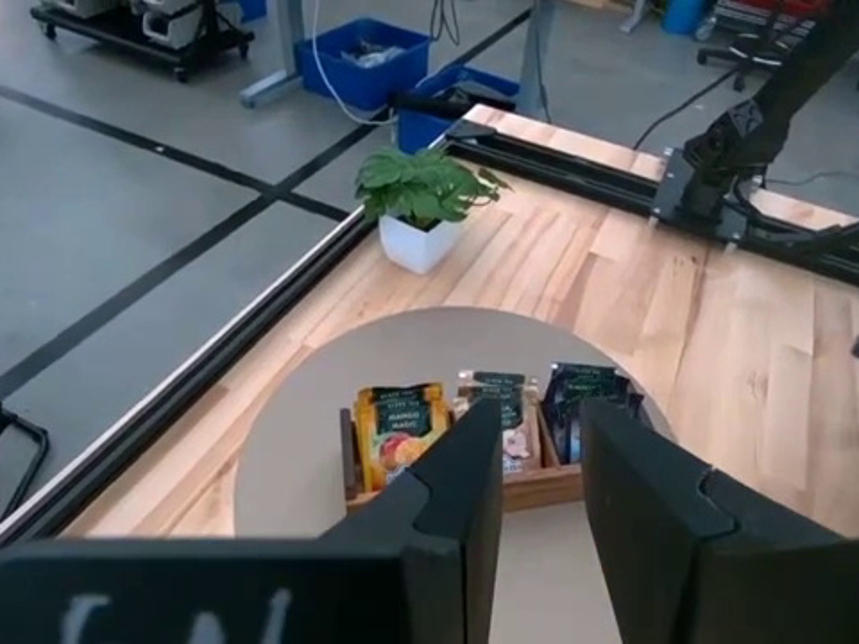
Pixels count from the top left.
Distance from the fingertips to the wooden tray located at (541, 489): 35.7 cm.
